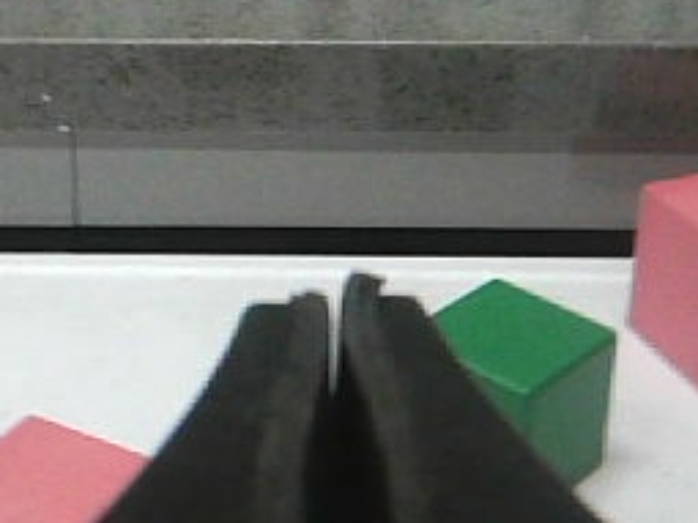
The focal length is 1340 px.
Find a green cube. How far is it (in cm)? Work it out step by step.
Location: (537, 357)
Edge pixels: (481, 289), (603, 422)
Size in pixels = sqrt((603 - 481)^2 + (422 - 289)^2) = 180 px
Physical size: about 5.5 cm
Distance = focal length * physical size / size in pixels = 1340 * 5.5 / 180 = 40.9 cm
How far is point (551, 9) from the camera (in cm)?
57.2
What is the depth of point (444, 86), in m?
0.537
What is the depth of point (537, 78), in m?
0.535
